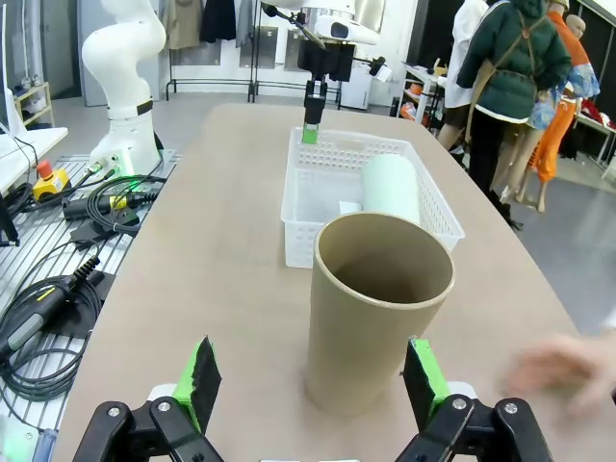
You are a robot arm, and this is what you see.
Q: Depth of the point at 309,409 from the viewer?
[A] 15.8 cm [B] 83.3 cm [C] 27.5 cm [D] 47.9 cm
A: C
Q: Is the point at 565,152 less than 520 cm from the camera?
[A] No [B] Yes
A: B
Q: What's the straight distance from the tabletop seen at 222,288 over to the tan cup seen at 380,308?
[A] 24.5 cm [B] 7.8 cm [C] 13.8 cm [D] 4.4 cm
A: A
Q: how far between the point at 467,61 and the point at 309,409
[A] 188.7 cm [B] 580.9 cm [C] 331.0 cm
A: A
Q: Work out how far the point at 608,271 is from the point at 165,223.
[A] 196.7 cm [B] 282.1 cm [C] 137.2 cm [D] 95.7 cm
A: B
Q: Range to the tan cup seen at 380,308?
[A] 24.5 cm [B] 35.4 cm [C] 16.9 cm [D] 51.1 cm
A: C
